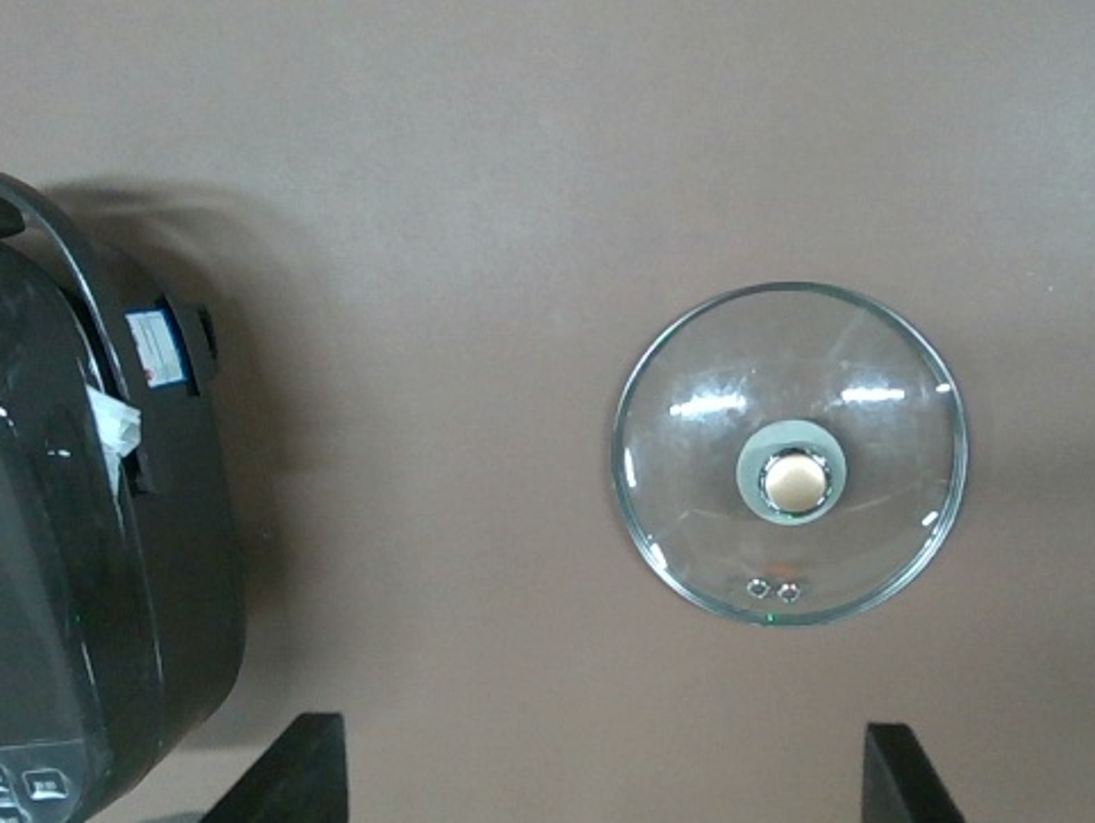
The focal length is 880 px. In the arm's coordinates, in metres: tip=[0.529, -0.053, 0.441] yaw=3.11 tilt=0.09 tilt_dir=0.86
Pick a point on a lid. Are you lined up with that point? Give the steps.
Lid: at (793, 428)
Going straight down, the gripper lands at: (683, 425)
Gap right in the image ~ 0.073 m
Gap up in the image ~ 0.001 m
Image right, in the arm's axes = (cos(yaw), sin(yaw)) = (cos(3.11), sin(3.11)) = (-1.000, 0.032)
Image up, in the arm's axes = (-sin(yaw), cos(yaw)) = (-0.032, -1.000)
Move = gap right * image right + gap up * image up = 0.073 * (-1.000, 0.032) + 0.001 * (-0.032, -1.000) = (-0.073, 0.001) m
Target = tip + move = (0.529, -0.053) + (-0.073, 0.001) = (0.456, -0.052) m
Length of the move = sqrt((-0.073)**2 + 0.001**2) = 0.073 m
Lined up (within 0.02 m)? 0.073 >= 0.02, so no
